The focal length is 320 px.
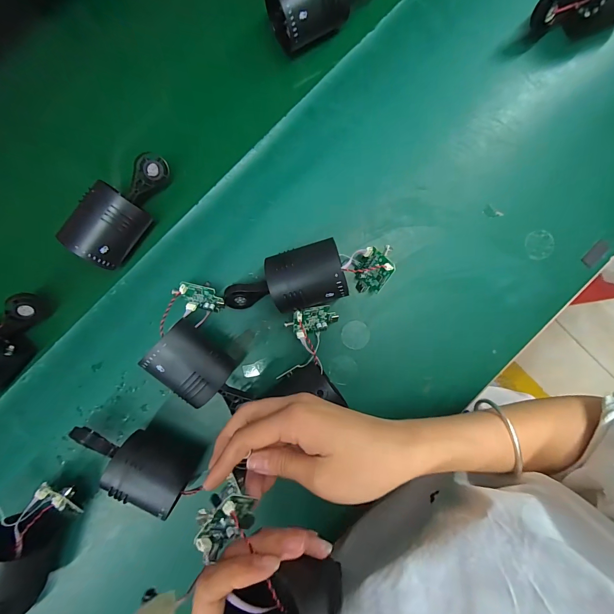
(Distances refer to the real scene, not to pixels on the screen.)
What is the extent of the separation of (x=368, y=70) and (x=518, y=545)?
1.319ft

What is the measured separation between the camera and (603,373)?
3.621 feet

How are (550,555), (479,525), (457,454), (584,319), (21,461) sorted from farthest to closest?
(584,319) > (21,461) > (457,454) > (479,525) > (550,555)

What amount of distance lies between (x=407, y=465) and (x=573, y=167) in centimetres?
36.2

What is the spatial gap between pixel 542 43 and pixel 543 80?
38 mm

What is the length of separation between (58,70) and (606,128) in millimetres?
942

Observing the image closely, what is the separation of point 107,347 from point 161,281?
3.38 inches

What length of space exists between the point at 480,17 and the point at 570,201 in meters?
0.22

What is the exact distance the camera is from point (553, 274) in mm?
331

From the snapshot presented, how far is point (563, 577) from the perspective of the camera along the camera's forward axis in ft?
0.50

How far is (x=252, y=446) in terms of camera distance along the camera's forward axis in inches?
8.33

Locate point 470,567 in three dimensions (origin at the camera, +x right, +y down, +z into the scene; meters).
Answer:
(0.094, 0.149, 0.182)

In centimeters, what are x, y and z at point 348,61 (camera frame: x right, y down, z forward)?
(4.3, -25.0, 32.3)

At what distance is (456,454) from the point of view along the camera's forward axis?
0.704 feet

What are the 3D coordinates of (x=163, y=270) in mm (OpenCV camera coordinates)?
(-147, -37, 325)

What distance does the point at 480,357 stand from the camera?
12.97 inches

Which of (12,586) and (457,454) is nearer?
(457,454)

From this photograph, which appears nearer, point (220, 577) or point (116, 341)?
point (220, 577)

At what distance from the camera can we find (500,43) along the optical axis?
33.4 cm

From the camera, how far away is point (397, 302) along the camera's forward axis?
329 mm

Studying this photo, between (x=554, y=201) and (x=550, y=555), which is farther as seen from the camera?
(x=554, y=201)

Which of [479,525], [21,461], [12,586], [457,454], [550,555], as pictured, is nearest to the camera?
[550,555]

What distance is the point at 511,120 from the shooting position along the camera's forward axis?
0.34m
